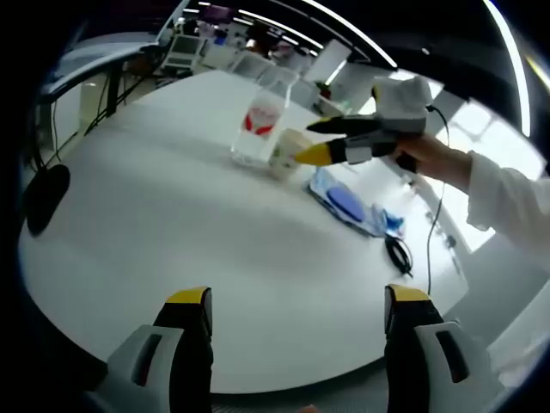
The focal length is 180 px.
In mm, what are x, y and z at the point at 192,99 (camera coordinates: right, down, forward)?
(-272, -305, 373)

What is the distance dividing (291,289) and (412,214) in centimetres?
87.8

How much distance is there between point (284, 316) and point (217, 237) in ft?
0.380

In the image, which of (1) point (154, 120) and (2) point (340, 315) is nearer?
(2) point (340, 315)

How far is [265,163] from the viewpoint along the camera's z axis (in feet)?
1.144

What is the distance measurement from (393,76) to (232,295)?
201.24 inches

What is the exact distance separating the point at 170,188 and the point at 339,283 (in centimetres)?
27.2

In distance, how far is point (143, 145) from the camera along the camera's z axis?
20.3 centimetres

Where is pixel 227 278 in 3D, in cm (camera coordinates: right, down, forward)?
(-6.8, 6.9, 17.2)

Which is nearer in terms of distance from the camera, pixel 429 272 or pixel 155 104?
pixel 155 104

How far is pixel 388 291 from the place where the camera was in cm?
9.5

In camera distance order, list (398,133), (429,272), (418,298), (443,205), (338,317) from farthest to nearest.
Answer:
(443,205) > (429,272) > (338,317) > (398,133) > (418,298)

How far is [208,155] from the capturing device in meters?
0.274

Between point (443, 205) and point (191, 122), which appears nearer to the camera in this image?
point (191, 122)

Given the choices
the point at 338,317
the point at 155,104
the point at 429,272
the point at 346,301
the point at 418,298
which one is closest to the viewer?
the point at 418,298

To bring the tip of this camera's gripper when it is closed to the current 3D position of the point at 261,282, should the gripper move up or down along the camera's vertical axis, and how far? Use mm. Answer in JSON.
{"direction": "down", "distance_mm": 28}

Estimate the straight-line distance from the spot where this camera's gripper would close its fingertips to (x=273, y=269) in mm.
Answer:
90

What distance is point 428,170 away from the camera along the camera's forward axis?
0.637 ft

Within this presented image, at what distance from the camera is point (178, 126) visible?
276 millimetres

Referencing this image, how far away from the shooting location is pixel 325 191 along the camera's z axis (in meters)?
0.389

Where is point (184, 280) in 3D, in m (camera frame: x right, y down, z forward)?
(-0.104, 0.067, 0.144)

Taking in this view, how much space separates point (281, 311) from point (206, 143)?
0.297 m

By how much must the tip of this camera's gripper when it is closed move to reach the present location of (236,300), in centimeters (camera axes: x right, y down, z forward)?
(-5.4, 3.9, 3.8)

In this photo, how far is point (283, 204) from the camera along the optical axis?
0.976ft

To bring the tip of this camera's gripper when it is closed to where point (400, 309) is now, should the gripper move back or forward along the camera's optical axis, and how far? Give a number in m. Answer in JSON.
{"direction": "back", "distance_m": 0.053}

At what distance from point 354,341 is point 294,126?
2.097 ft

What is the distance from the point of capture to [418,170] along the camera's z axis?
209 millimetres
